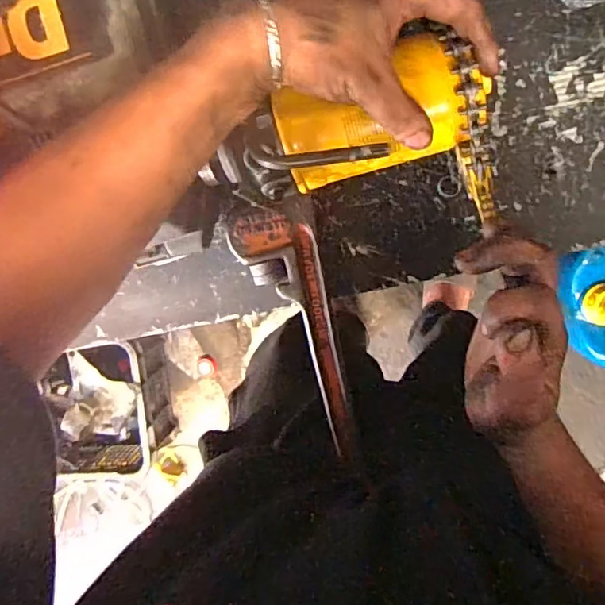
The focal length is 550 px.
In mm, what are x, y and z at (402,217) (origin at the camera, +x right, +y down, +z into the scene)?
(83, -71, 448)

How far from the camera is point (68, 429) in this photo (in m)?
1.319

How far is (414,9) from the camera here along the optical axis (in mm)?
296

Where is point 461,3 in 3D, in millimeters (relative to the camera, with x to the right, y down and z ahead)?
(90, -170, 294)

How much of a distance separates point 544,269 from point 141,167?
0.226 m

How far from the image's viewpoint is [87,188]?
27.0 centimetres

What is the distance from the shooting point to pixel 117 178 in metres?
0.274

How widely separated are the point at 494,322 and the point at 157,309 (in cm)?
30.2

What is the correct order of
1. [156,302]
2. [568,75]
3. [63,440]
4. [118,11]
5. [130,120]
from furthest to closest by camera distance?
1. [63,440]
2. [156,302]
3. [568,75]
4. [118,11]
5. [130,120]

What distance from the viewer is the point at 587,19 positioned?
0.396 metres

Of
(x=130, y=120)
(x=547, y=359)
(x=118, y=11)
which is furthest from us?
(x=118, y=11)

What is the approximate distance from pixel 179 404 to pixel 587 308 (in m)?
1.035

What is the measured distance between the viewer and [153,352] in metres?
1.480

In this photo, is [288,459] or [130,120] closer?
[130,120]

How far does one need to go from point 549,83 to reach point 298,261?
24.2cm

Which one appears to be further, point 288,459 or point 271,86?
point 288,459

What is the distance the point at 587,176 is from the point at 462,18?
196 mm

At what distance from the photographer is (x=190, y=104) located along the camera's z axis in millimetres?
278

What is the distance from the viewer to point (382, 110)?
296 millimetres

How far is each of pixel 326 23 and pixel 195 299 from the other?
28.0 cm

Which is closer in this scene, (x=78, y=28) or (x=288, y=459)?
(x=78, y=28)

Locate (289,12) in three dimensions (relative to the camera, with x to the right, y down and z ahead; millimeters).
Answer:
(-7, -150, 269)

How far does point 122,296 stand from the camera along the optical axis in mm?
493
